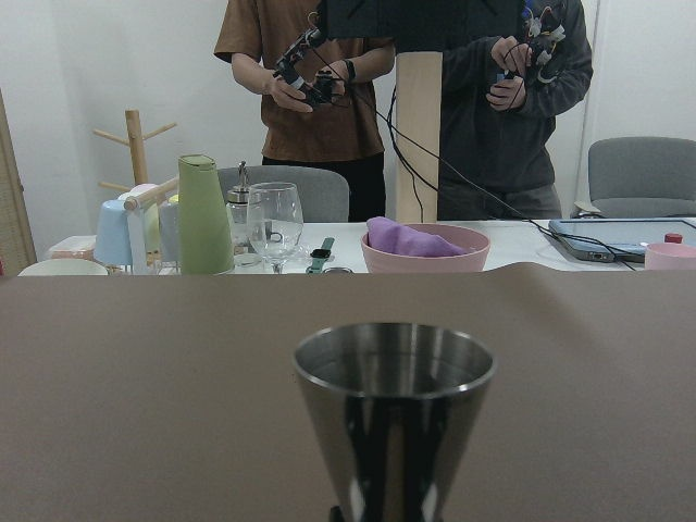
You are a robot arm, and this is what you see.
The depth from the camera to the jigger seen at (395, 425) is 17.6 centimetres.
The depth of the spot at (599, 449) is 30.2 centimetres.
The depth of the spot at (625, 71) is 232.8 centimetres.
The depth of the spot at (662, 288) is 54.4 centimetres.
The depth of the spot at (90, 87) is 231.6 centimetres.
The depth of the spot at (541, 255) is 100.7 centimetres.
